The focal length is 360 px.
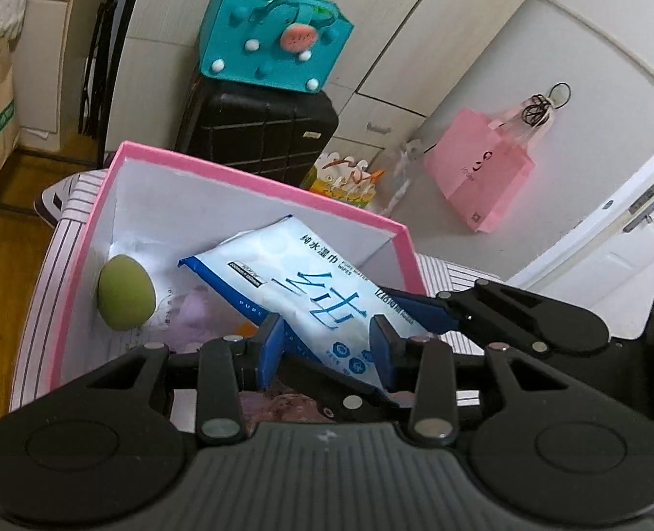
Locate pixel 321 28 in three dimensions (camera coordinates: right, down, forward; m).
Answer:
(-0.011, -0.471, 0.615)

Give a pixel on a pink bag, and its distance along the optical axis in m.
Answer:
(481,181), 0.948 m

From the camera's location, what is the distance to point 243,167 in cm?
82.0

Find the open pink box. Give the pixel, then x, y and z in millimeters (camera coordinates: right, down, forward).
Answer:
(253, 180), at (-40, -46, 190)

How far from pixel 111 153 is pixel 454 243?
3.561 ft

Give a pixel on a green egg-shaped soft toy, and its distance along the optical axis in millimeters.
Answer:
[126,298], 188 millimeters

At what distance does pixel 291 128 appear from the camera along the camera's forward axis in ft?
2.530

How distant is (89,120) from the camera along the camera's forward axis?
93.7 cm

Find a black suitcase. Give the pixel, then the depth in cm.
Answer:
(262, 132), 74.8 cm

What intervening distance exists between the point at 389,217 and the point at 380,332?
1.291 m

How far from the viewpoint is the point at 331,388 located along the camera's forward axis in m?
0.130

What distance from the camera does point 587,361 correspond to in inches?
5.00

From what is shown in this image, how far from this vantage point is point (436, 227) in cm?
117.5

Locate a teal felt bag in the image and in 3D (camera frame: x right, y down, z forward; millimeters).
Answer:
(272,45), at (-108, -432, 616)

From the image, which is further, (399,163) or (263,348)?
(399,163)

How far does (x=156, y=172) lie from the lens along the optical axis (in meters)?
0.174

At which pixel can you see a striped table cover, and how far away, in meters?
[53, 249], 0.203 meters

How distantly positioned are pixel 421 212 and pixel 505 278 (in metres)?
0.404

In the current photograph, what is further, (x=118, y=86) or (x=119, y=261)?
(x=118, y=86)

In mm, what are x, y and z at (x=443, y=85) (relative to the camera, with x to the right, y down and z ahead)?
(399, -604, 1077)

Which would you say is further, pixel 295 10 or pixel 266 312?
pixel 295 10

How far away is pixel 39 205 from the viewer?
30.0cm

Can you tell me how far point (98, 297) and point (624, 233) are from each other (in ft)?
3.817
